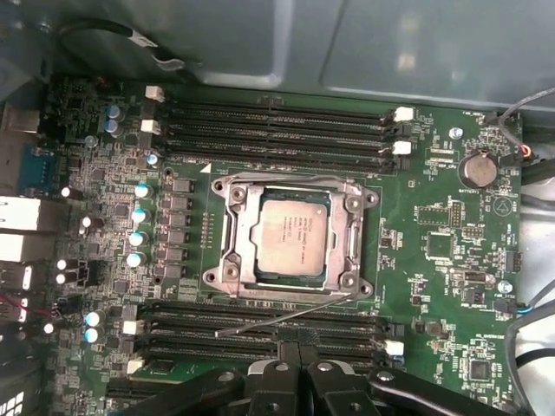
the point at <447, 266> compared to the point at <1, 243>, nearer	The point at <1, 243>
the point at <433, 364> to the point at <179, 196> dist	18.8 cm
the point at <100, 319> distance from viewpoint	20.1 cm
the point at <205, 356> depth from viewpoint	20.4 cm
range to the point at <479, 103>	21.5 cm
